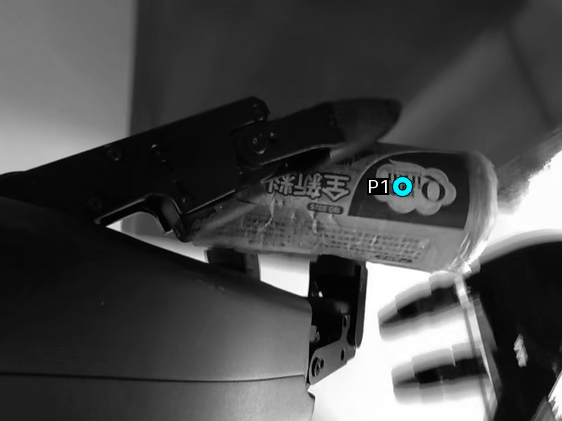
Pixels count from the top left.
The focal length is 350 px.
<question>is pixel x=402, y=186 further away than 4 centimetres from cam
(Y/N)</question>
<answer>Y</answer>
